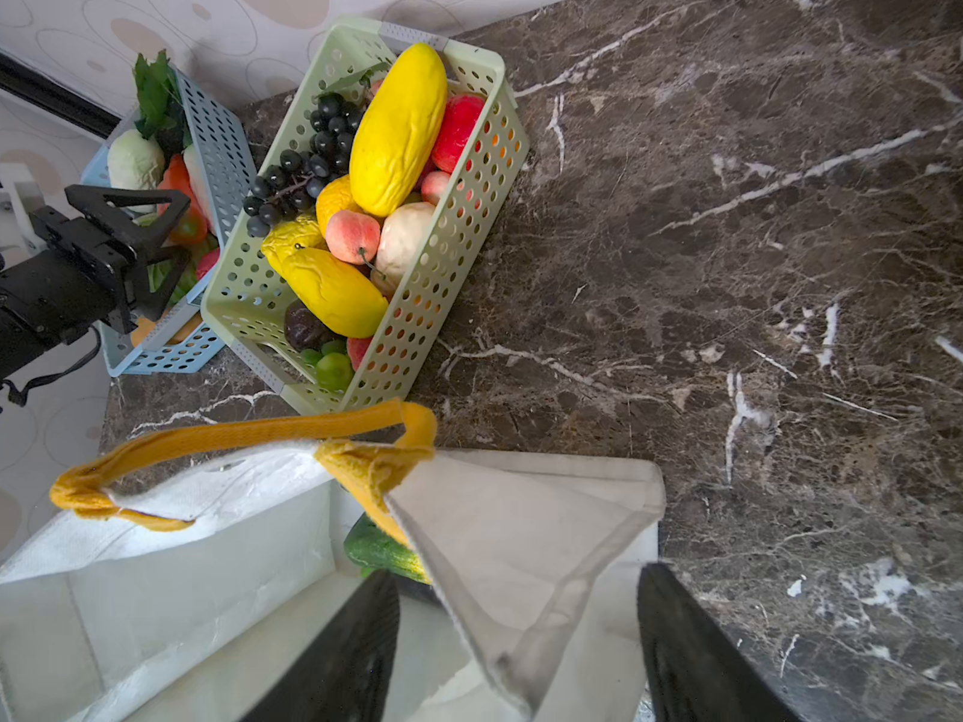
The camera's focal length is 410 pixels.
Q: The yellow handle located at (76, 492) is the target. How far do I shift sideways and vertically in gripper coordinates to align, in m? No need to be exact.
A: Left: 0.19 m; down: 0.04 m.
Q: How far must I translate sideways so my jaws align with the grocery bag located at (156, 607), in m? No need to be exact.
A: Left: 0.21 m.
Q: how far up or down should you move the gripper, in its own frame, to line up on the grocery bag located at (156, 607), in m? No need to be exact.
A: Down: 0.14 m.
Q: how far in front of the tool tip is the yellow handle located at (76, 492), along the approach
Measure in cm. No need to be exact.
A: 7 cm.
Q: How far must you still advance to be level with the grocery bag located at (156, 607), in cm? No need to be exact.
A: 9 cm.
